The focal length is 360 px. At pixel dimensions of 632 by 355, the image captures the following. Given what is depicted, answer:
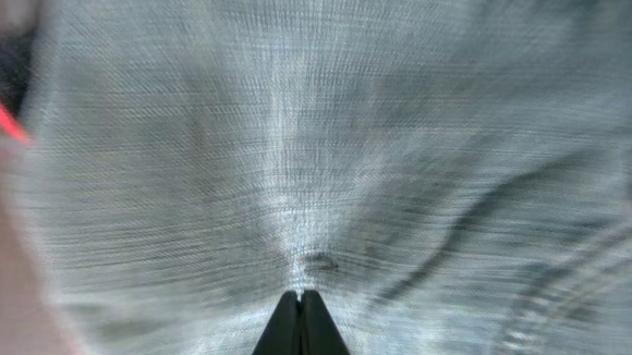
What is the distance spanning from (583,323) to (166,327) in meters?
0.23

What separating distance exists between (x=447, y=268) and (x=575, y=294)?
7.1cm

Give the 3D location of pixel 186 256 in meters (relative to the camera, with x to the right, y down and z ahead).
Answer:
(-0.068, 0.042, 0.184)

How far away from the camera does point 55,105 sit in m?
0.17

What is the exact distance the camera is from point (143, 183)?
0.18 m

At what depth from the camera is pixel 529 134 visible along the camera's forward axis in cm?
18.4

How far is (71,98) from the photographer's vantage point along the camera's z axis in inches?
6.64

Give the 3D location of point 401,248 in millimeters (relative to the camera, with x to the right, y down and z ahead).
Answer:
(46, 38, 191)

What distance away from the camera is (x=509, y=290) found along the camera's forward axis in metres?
0.20

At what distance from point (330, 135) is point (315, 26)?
2.04 inches

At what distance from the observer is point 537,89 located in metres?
0.18

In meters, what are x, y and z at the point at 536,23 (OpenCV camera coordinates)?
(0.105, -0.074, 0.172)

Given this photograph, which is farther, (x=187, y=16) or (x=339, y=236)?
(x=339, y=236)

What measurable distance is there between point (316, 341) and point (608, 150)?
0.20 m

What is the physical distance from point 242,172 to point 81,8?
0.11 metres

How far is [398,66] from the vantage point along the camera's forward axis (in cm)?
17.5

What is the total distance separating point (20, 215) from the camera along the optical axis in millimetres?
180

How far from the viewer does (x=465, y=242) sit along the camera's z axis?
192mm

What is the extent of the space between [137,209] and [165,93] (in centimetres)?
6.1

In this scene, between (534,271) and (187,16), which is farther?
(534,271)
